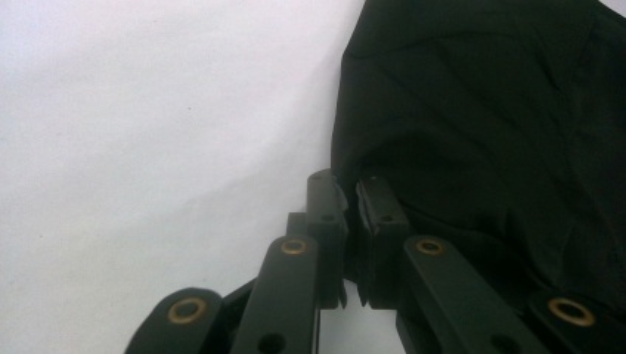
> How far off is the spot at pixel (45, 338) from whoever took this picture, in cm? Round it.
Depth: 9cm.
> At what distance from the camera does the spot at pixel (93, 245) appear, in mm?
The spot at pixel (93, 245) sits about 97mm away.
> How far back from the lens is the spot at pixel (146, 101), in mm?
That's 117mm.
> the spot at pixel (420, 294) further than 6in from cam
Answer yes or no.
no
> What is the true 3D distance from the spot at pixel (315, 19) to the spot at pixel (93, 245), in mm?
That's roughly 129mm.
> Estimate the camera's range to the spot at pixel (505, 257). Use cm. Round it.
The spot at pixel (505, 257) sits about 12cm away.
